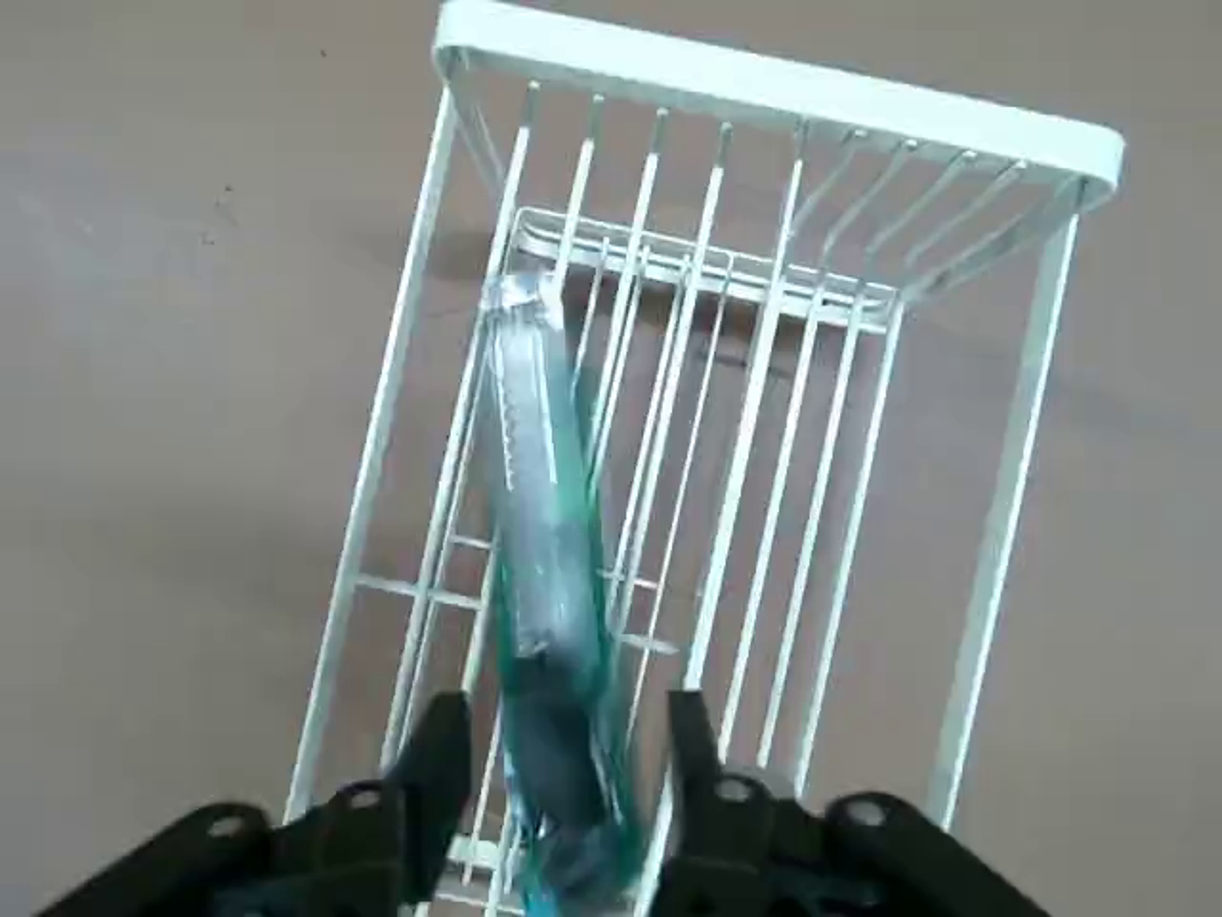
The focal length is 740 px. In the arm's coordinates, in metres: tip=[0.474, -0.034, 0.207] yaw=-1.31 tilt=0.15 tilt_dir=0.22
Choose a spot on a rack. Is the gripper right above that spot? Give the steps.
Rack: at (764, 86)
Spot straight below the gripper: (577, 692)
Gap right in the picture ≈ 0.046 m
Gap up in the picture ≈ 0.147 m
Picture right, in the arm's axes = (cos(yaw), sin(yaw)) = (cos(-1.31), sin(-1.31)) = (0.258, -0.966)
Picture up, in the arm's axes = (-sin(yaw), cos(yaw)) = (0.966, 0.258)
Move = gap right * picture right + gap up * picture up = 0.046 * (0.258, -0.966) + 0.147 * (0.966, 0.258) = (0.154, -0.007) m
Goal = tip + move = (0.474, -0.034) + (0.154, -0.007) = (0.628, -0.041) m
Distance to move = sqrt(0.154^2 + (-0.007)^2) = 0.154 m
Lined up (within 0.02 m)? 0.154 >= 0.02, so no
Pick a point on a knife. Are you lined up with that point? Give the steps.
Knife: at (545, 575)
Spot straight below the gripper: (577, 692)
Gap right in the picture ≈ -0.008 m
Gap up in the picture ≈ 0.028 m
Picture right, in the arm's axes = (cos(yaw), sin(yaw)) = (cos(-1.31), sin(-1.31)) = (0.258, -0.966)
Picture up, in the arm's axes = (-sin(yaw), cos(yaw)) = (0.966, 0.258)
Move = gap right * picture right + gap up * picture up = -0.008 * (0.258, -0.966) + 0.028 * (0.966, 0.258) = (0.025, 0.015) m
Goal = tip + move = (0.474, -0.034) + (0.025, 0.015) = (0.499, -0.019) m
Distance to move = sqrt(0.025^2 + 0.015^2) = 0.029 m
Lined up (within 0.02 m)? 0.029 >= 0.02, so no
